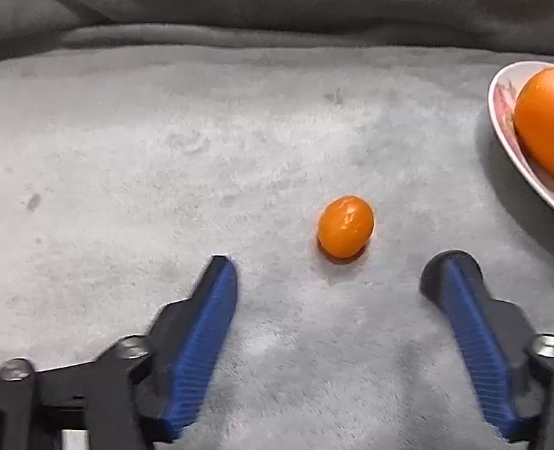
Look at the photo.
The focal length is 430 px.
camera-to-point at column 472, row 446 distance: 13.7 cm.
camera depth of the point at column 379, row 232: 19.9 cm.
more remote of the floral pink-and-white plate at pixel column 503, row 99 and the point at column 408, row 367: The floral pink-and-white plate at pixel column 503, row 99.
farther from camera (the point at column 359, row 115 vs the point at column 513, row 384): The point at column 359, row 115.
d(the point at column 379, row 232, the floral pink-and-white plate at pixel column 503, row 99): 12.6 cm.
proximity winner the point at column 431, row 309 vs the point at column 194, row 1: The point at column 431, row 309.
